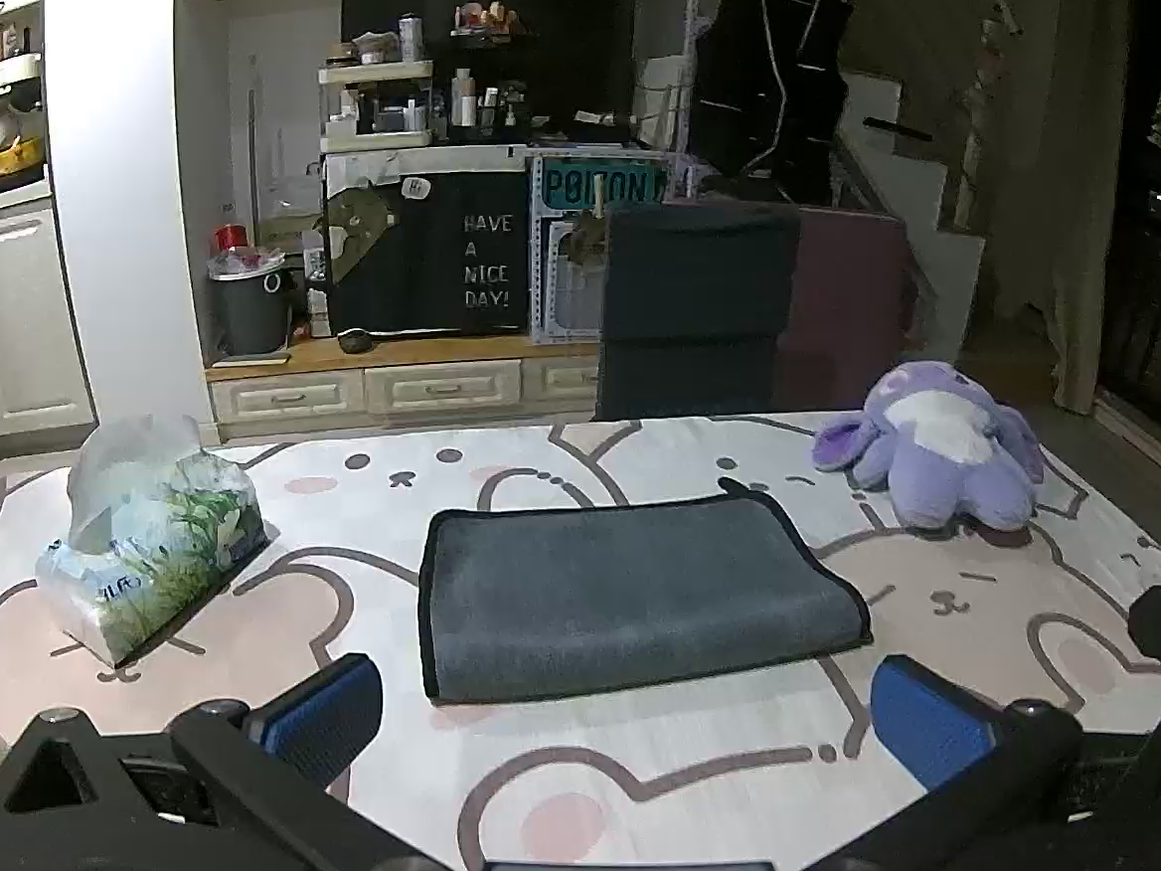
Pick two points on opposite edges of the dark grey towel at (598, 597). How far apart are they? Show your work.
Actual size ~ 30.1 cm
Opposite edges: (419, 610), (842, 580)
Size in the image = sqrt((842 - 419)**2 + (610 - 580)**2) = 424 px
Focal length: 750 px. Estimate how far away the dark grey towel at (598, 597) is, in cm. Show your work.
Distance from the camera = focal length * actual size / size in the image = 750 * 30.1 / 424 = 53.2 cm
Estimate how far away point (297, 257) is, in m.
2.164
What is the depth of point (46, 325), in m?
1.766
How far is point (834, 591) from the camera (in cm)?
50.9
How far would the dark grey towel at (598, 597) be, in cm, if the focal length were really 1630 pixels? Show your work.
Distance from the camera = focal length * actual size / size in the image = 1630 * 30.1 / 424 = 115.7 cm
